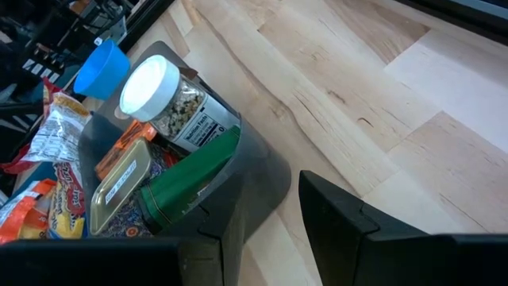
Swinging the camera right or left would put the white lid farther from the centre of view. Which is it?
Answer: Right
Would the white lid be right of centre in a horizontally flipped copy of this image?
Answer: Yes
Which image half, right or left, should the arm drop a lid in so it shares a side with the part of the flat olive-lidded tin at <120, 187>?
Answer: Left
